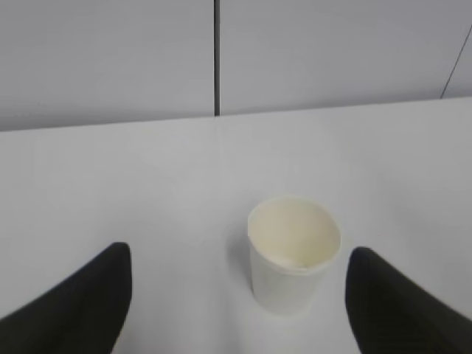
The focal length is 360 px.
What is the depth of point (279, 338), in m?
0.290
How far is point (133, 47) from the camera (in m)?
0.472
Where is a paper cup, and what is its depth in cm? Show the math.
Location: (293, 235)
Opposite edges: (290, 196), (300, 309)
Apparent size = √((300 - 290)² + (309 - 196)²) = 113 px
Actual size ≈ 9.2 cm
Distance from the camera = focal length · actual size / apparent size = 360 · 9.2 / 113 = 29.3 cm
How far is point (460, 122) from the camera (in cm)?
55.3
